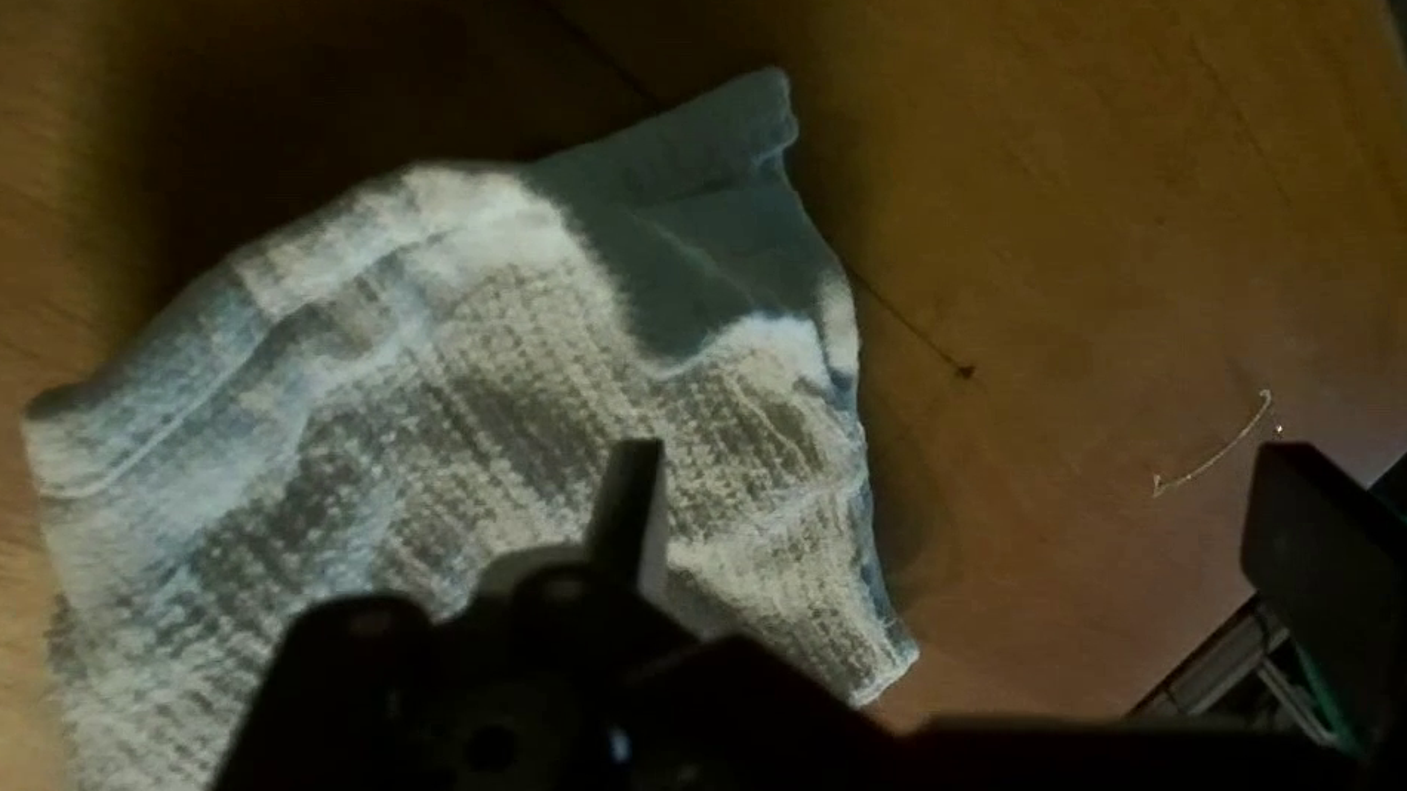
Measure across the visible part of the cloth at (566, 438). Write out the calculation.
Actual span ~ 15.6 cm
Opposite edges: (49, 549), (855, 377)
Apparent span = sqrt((855 - 49)**2 + (549 - 377)**2) = 824 px
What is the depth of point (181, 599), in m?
0.175
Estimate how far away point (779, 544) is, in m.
0.269
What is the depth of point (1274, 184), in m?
0.304
